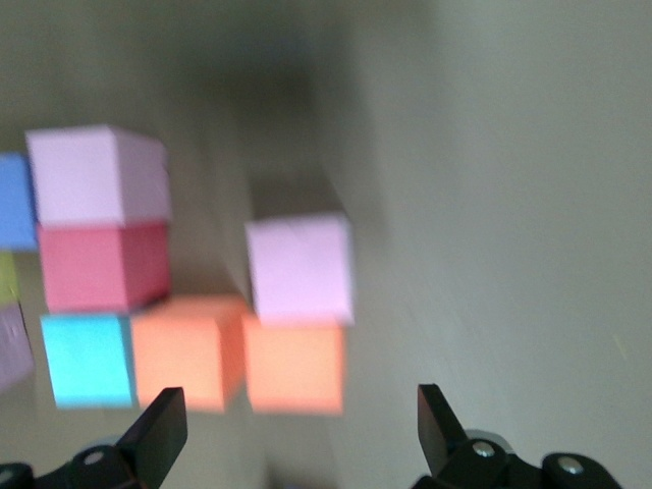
**Question:** camera to pixel (504, 309) distance pls
Report lengths in cm. Digits only.
**Answer:** 30

**Question:** How far is pixel (55, 65) from me, looking through this camera in cm? Digits only.
**Answer:** 31

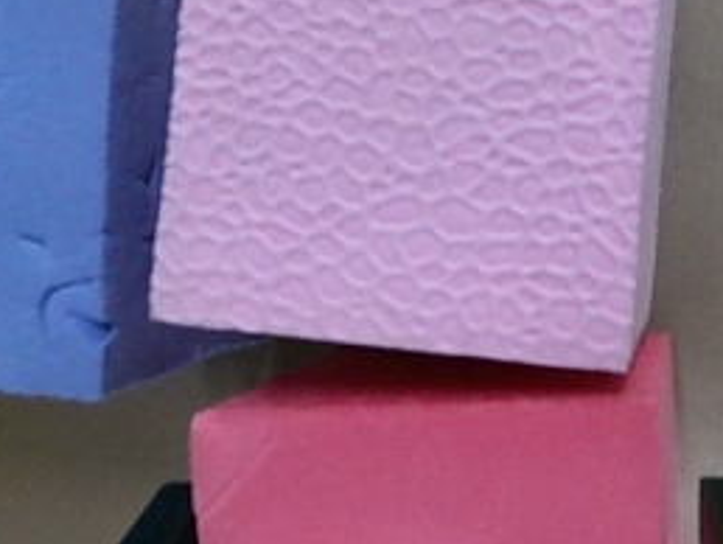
**Question:** camera to pixel (525, 307) distance pls
Report lengths in cm. Digits only.
**Answer:** 13

**Question:** How far is pixel (295, 155) from me, looking through this camera in cm? Digits only.
**Answer:** 13

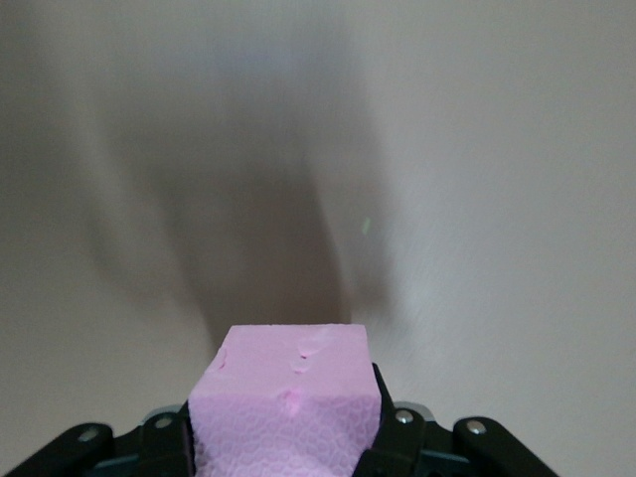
**Question:** camera to pixel (385, 168) distance pls
Report lengths in cm. Digits only.
**Answer:** 19

**Question:** How far is pixel (423, 46) from me, looking through this camera in cm? Digits only.
**Answer:** 18

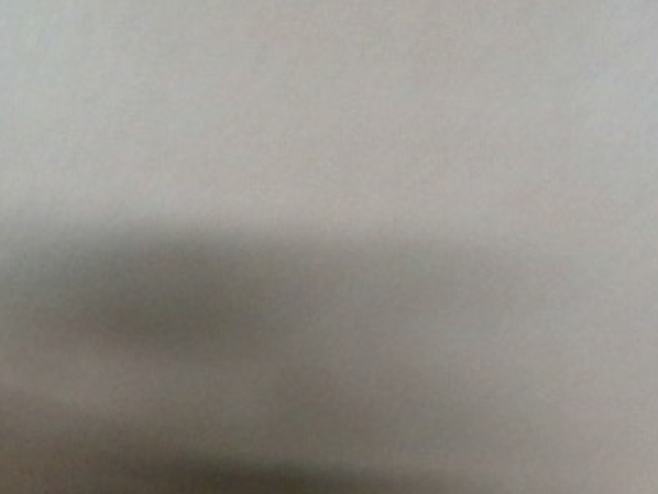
**Question:** camera to pixel (280, 443) distance pls
Report lengths in cm. Digits only.
**Answer:** 28

**Question:** How far is pixel (135, 438) from me, looking through this camera in cm? Digits only.
**Answer:** 29

